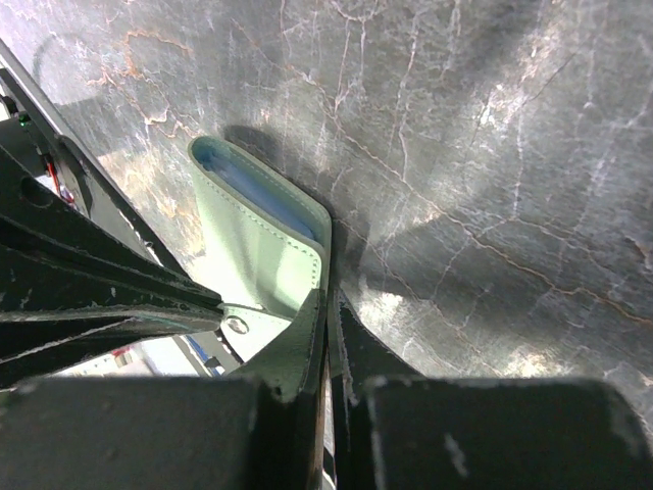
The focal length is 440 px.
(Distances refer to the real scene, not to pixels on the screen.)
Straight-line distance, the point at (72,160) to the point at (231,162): 31.7 cm.
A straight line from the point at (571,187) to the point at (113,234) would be 41.9 cm long.
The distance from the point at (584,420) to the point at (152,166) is 26.7 cm.
